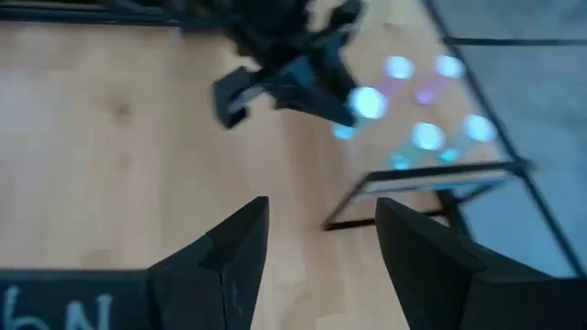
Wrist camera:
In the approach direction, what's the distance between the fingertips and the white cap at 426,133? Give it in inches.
roughly 7.0 in
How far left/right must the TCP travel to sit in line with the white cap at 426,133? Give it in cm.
11.7 cm right
